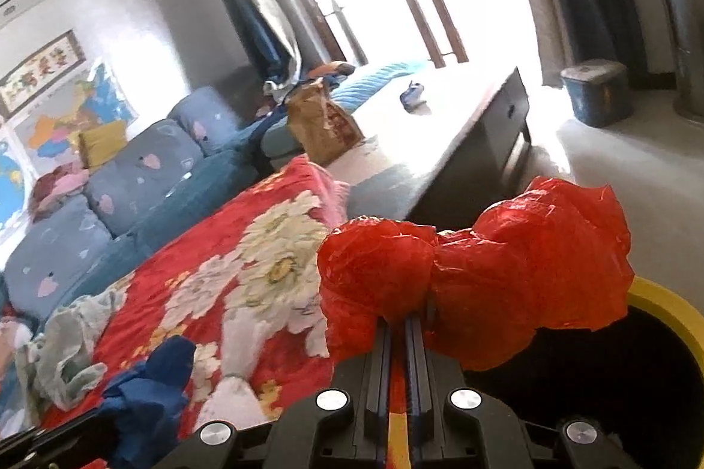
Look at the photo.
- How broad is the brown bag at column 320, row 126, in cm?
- Roughly 16.8 cm
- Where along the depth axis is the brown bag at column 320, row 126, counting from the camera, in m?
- Roughly 1.069 m
